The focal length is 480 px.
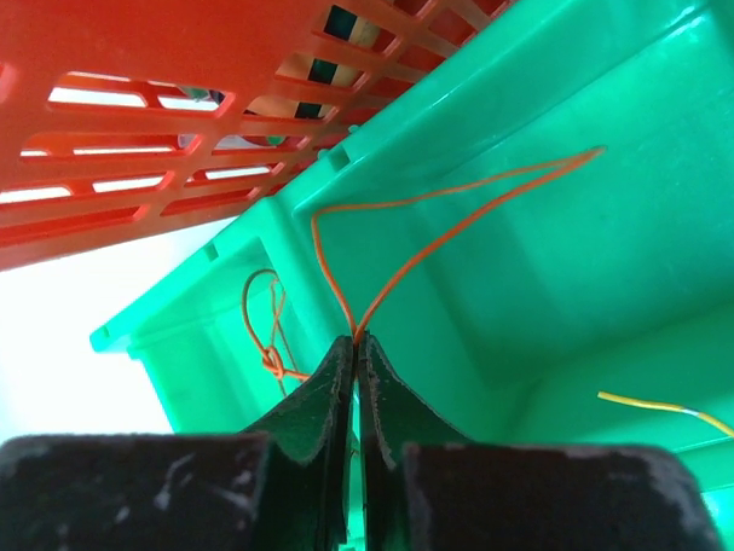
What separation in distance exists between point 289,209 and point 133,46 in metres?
0.078

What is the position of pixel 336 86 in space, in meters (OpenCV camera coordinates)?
(-0.010, -0.060, 0.150)

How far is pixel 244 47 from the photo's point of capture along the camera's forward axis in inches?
4.25

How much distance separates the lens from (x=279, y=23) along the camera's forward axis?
0.109 metres

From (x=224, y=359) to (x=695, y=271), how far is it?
0.817ft

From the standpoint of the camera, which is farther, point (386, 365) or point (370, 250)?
point (370, 250)

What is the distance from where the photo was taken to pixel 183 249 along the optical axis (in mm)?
306

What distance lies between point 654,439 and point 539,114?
12.5cm

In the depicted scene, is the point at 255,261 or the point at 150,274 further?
the point at 150,274

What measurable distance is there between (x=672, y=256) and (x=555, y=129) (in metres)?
0.066

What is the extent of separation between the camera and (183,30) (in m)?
0.093

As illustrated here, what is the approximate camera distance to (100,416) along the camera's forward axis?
0.379 meters

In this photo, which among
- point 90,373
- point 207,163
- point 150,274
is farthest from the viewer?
point 90,373

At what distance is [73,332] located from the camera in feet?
1.249

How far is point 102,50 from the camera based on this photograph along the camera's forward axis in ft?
0.277

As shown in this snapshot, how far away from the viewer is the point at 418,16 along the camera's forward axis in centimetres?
14.4

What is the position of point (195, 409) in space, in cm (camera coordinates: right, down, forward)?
(-10.0, 7.8, 27.4)

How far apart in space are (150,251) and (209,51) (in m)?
0.248

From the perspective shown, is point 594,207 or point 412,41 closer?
point 412,41

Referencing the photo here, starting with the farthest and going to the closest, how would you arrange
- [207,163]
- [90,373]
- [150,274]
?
1. [90,373]
2. [150,274]
3. [207,163]

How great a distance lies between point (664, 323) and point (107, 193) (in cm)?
19.7

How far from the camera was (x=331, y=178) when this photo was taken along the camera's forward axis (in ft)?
0.506

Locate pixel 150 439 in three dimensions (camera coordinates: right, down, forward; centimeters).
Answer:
(-1.6, 1.2, 3.4)
